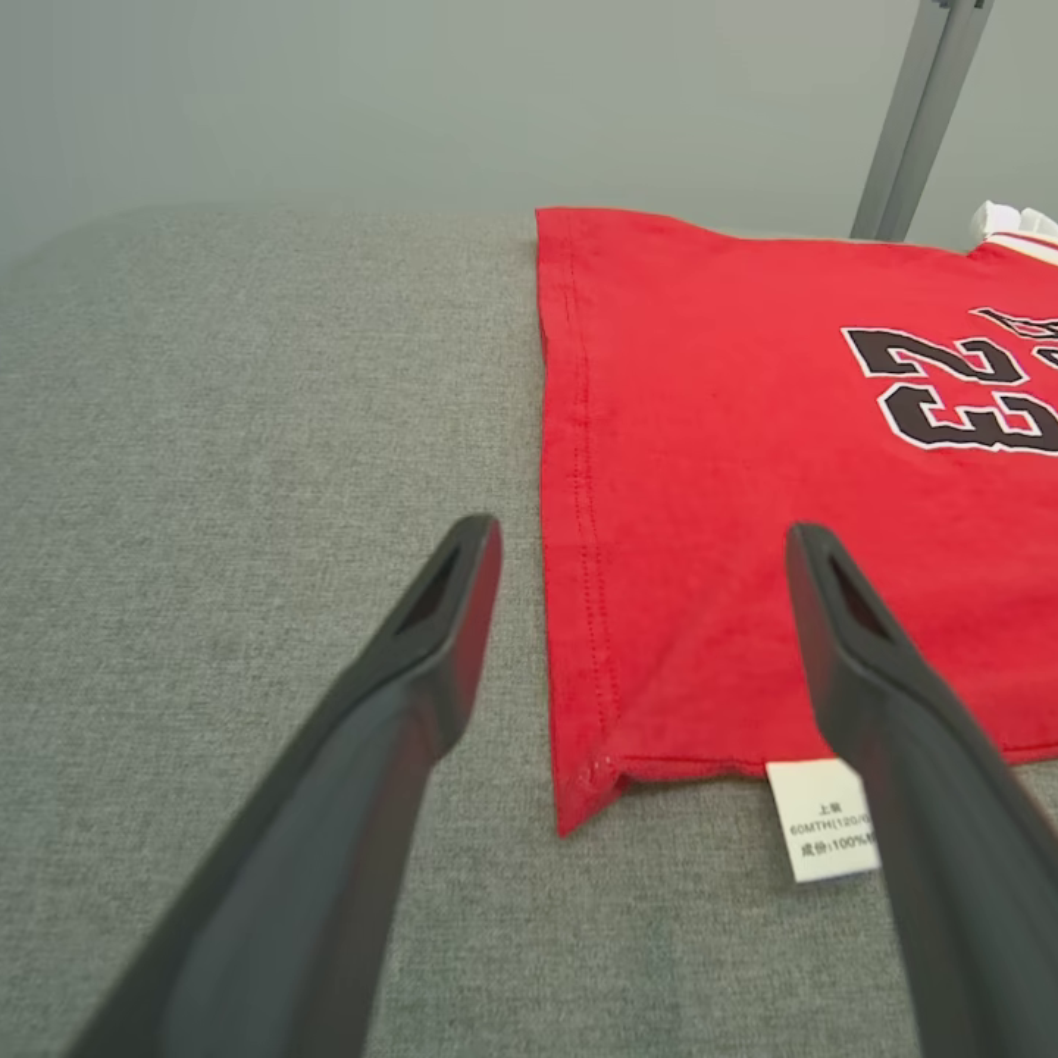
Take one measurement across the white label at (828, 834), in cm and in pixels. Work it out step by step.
True size ≈ 2.6 cm
Edge pixels: (809, 762), (839, 875)
Size in the image = √((839 − 809)² + (875 − 762)²) = 117 px
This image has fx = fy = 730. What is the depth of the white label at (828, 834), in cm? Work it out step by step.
Distance from the camera = focal length × true size ÷ size in the image = 730 × 2.6 ÷ 117 = 16.2 cm
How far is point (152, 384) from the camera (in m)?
0.273
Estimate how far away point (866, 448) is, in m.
0.275
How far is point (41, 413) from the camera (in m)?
0.257
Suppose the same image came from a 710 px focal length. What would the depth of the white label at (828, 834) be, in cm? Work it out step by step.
Distance from the camera = focal length × true size ÷ size in the image = 710 × 2.6 ÷ 117 = 15.8 cm
